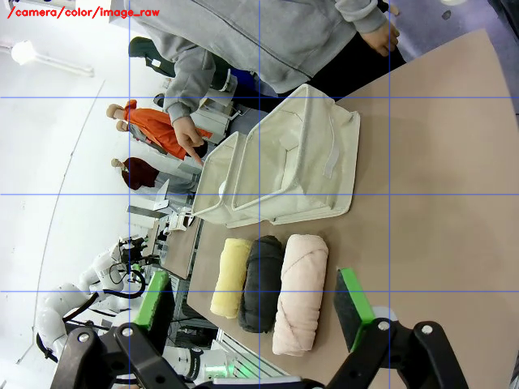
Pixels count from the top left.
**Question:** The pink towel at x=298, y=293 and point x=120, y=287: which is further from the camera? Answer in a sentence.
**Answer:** My answer is point x=120, y=287.

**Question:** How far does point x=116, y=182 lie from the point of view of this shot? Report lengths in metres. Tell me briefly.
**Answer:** 4.48 meters from the camera.

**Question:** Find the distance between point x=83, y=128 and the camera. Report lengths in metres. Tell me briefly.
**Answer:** 4.26 meters, roughly.

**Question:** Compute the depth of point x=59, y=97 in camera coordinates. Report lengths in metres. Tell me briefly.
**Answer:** Roughly 4.05 meters.

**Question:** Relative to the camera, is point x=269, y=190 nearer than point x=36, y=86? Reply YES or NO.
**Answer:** YES

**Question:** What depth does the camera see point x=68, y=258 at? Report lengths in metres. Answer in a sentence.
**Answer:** Point x=68, y=258 sits about 3.77 meters away.

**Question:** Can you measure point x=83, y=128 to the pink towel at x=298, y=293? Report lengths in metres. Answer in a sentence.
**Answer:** They're about 5.07 meters apart.

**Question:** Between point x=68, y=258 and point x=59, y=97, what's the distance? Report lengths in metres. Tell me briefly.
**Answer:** Roughly 2.75 meters.

